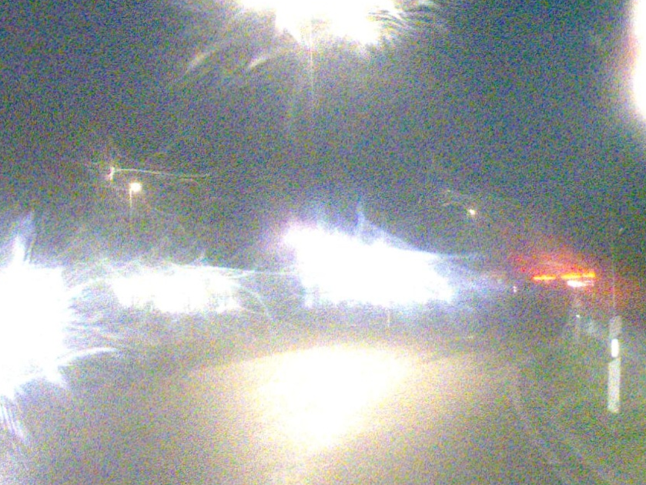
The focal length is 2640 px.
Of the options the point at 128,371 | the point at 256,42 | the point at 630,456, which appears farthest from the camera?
the point at 256,42

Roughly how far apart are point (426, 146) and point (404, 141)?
1.88 feet

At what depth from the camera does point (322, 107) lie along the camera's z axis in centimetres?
6895

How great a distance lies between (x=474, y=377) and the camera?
68810mm

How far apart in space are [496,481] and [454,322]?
48.7m

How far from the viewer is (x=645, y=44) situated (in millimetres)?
22727

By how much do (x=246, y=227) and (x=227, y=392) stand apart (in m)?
4.32

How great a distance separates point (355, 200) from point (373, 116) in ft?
7.28

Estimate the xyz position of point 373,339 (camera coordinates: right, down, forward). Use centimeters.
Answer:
(130, 253, 6902)

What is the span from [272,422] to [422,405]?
3.93 metres

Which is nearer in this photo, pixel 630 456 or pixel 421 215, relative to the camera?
pixel 630 456

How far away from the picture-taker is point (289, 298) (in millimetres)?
68995

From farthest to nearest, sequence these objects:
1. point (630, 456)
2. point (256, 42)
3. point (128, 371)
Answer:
point (256, 42), point (128, 371), point (630, 456)

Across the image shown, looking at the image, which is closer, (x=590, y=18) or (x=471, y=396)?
(x=590, y=18)

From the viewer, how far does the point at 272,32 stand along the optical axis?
226ft

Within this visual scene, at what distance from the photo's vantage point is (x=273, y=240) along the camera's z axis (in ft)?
226

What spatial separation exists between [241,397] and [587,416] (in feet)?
135

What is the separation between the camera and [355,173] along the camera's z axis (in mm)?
69035

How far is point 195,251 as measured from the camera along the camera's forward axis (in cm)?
6898

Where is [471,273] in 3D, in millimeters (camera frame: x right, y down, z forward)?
(3890, 806, 69067)

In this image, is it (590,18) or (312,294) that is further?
(312,294)

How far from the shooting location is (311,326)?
6905 cm

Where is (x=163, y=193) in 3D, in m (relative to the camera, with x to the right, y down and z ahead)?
(-4.15, -1.27, 68.87)
